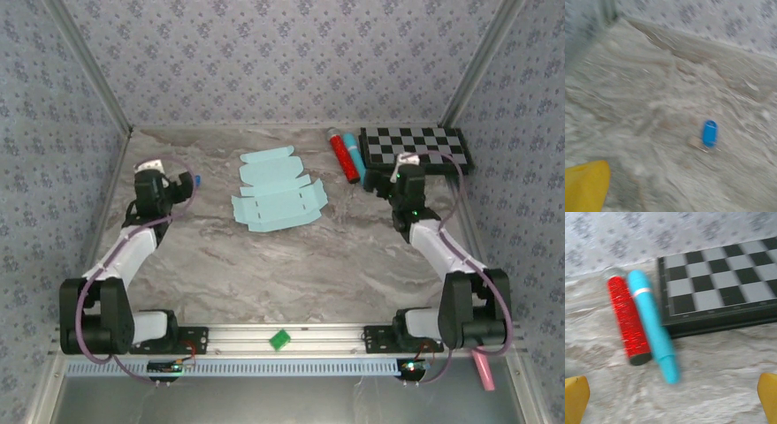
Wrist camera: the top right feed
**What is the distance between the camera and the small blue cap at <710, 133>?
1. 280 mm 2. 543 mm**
1

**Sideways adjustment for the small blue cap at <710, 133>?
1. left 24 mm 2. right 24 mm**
2

